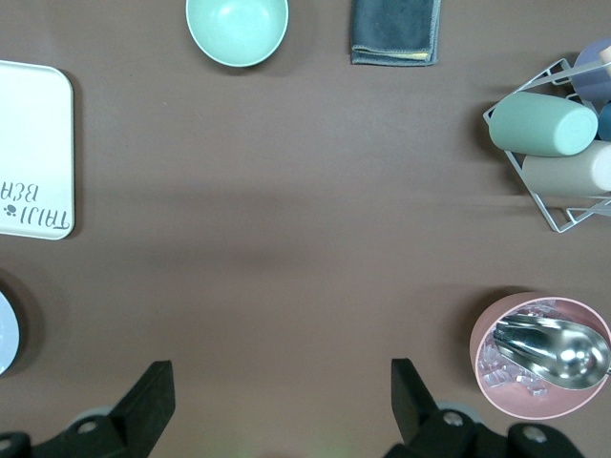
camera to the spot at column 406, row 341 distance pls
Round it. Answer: The spot at column 406, row 341 sits about 63 centimetres away.
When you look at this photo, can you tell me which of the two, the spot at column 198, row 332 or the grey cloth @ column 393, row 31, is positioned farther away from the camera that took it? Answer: The spot at column 198, row 332 is farther.
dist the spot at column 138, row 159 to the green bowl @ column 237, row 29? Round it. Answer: Somewhere around 25 centimetres.
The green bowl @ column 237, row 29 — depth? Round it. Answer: It's about 53 centimetres away.
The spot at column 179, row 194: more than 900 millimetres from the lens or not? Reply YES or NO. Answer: NO
